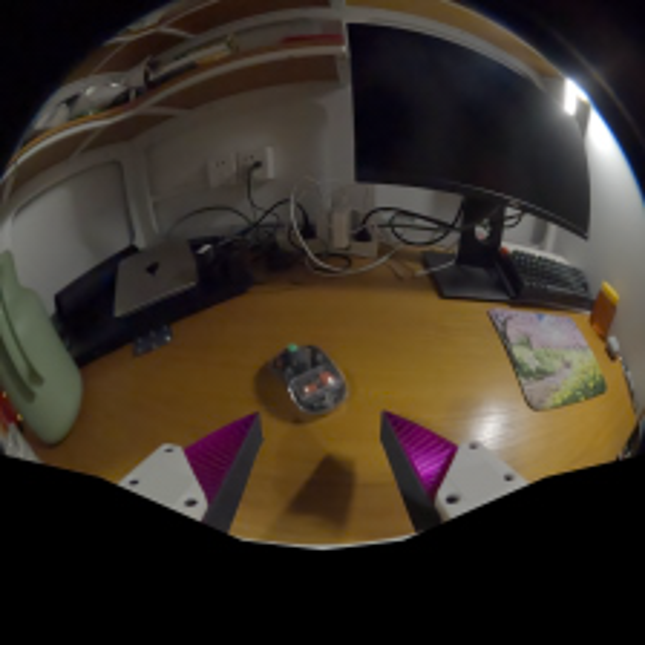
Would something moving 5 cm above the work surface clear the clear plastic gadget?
Yes.
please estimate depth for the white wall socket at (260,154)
49.1 cm.
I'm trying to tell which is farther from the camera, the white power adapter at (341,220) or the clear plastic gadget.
The white power adapter.
